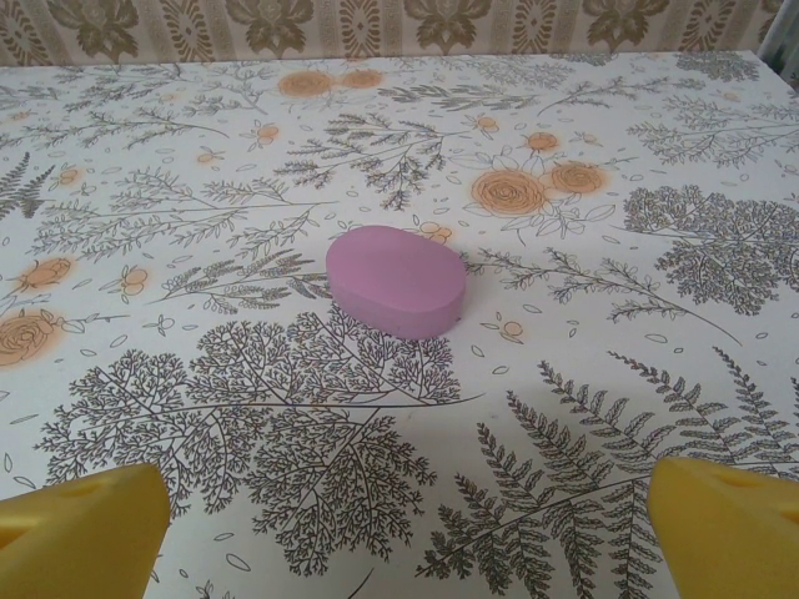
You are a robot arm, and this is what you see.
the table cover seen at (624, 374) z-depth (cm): 19
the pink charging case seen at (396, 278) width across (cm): 6
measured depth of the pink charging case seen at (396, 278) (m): 0.19
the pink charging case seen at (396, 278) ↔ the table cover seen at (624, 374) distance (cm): 10
